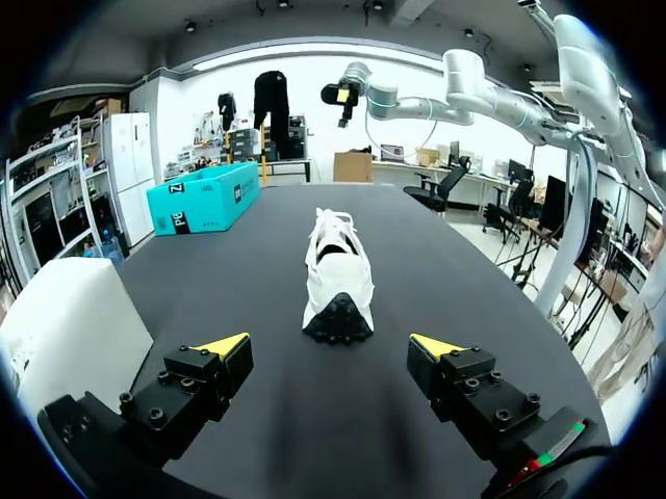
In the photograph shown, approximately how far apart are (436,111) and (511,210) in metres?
2.586

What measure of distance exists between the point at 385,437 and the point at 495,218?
11.916ft

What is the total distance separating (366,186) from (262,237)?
738 millimetres

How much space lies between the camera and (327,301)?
0.234 m

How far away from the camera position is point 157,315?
27.3 centimetres

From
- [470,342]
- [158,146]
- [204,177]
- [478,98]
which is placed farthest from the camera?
[158,146]

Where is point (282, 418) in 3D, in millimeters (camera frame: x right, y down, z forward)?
(-48, 163, 171)

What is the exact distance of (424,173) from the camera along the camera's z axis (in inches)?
114.84

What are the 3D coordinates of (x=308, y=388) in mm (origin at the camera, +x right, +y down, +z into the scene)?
(-24, 144, 206)

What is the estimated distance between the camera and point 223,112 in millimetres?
2108

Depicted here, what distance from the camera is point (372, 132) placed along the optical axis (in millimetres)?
2902

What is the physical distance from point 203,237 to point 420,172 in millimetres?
3204

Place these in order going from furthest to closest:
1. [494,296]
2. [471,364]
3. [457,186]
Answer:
[457,186], [494,296], [471,364]

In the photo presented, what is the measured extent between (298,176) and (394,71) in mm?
2336

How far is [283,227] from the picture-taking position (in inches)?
23.48

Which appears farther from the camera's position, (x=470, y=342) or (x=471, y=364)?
(x=470, y=342)

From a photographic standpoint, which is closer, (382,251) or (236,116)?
(382,251)

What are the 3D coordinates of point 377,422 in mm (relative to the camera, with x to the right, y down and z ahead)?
(46, 166, 168)

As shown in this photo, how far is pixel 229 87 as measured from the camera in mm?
2497

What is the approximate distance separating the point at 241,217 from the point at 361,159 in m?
2.109

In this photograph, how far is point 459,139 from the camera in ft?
9.634

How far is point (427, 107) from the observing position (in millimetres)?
656

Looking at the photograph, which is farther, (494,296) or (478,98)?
(478,98)
